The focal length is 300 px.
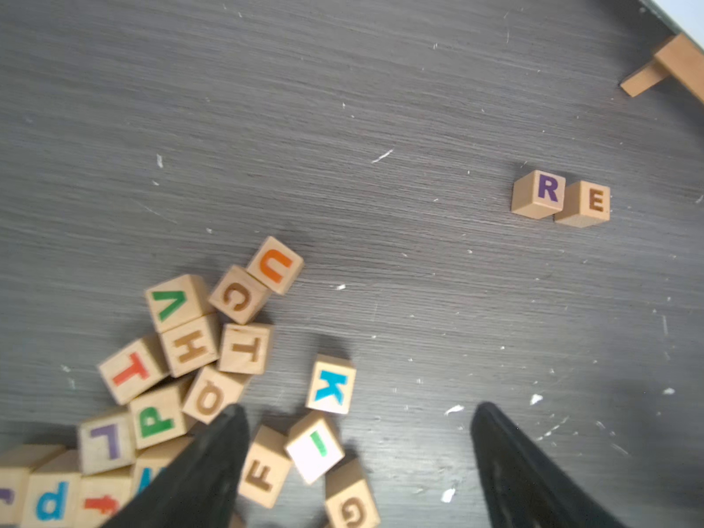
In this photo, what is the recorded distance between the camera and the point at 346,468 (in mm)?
224

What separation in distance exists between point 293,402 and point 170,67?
284 millimetres

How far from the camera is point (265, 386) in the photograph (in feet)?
0.748

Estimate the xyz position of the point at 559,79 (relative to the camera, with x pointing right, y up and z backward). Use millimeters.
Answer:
(220, 183, -308)

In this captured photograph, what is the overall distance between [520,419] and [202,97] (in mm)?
377

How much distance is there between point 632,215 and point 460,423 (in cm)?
26.4

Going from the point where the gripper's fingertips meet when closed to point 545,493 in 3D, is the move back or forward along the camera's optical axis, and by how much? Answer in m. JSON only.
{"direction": "back", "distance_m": 0.034}

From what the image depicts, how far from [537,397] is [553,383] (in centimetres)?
1.9

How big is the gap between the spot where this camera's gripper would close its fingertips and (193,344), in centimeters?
14.5

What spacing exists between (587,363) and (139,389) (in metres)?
0.360

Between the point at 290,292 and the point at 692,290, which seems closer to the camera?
the point at 290,292

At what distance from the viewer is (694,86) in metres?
0.264

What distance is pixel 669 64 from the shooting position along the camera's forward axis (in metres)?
0.263

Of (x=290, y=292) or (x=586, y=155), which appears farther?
(x=586, y=155)

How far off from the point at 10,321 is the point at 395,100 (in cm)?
34.6

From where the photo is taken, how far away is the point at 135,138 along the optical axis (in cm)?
23.9

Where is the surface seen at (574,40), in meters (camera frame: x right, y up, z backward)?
(0.244, 0.230, -0.318)

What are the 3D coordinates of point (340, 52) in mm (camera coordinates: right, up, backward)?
(-11, 189, -276)

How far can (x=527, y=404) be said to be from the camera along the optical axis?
0.846ft

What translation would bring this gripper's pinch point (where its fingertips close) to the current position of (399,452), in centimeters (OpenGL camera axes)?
(3.8, -9.2, -14.2)

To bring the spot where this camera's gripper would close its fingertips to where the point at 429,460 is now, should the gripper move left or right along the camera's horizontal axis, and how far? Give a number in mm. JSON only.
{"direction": "right", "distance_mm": 62}

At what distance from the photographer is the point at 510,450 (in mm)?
75

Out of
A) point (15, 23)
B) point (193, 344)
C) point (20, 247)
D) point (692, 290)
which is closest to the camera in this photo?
point (193, 344)

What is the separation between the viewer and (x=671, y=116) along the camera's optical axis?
32.3cm

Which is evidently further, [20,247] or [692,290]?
[692,290]

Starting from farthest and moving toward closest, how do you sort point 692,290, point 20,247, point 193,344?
point 692,290
point 20,247
point 193,344

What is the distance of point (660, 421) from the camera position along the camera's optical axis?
27.4 cm
